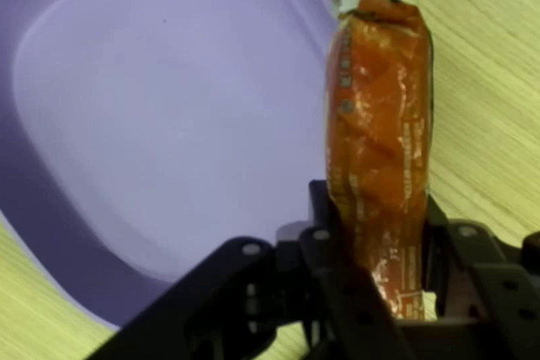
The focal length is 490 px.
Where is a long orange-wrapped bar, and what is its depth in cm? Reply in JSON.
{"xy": [379, 57], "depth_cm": 13.5}
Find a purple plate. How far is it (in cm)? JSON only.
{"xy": [139, 34], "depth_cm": 21.9}
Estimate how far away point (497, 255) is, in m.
0.112
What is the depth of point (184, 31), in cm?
21.5
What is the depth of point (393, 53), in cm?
13.5
